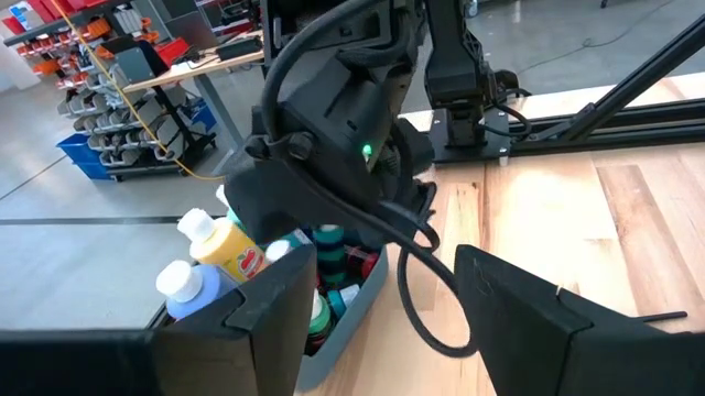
point 454,328/point 67,209 closer to camera: Point 454,328.
point 14,227/point 531,158 closer to camera: Point 531,158.
point 672,107/point 550,17 closer to camera: Point 672,107.
point 33,270 observed depth: 239 centimeters.
point 33,270 to point 14,227 dist: 98 centimeters.
3D distance between point 454,328 and point 672,107: 44 centimeters.
